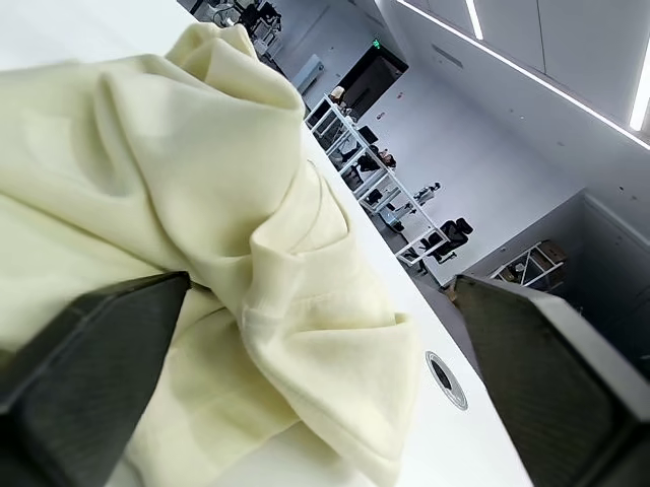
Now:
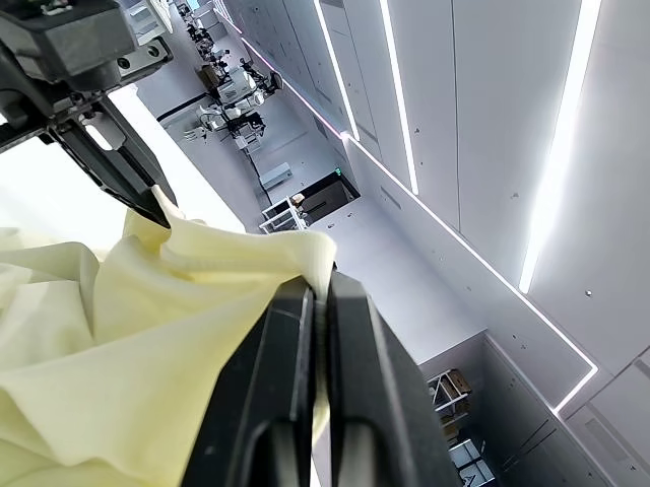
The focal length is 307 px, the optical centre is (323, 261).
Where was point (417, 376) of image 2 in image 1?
on the gripper
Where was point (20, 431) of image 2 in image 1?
hidden
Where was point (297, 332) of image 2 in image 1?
on the gripper
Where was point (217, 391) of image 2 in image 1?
on the gripper
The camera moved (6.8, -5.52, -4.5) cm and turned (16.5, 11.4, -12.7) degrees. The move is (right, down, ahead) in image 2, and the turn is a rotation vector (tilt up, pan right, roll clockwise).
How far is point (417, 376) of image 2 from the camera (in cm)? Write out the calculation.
In image 1: it moves with the camera, so can't triangulate
Estimated depth ~ 6.6 cm
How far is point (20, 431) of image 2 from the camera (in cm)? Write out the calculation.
In image 1: hidden, so can't triangulate
Estimated depth ~ 14.2 cm
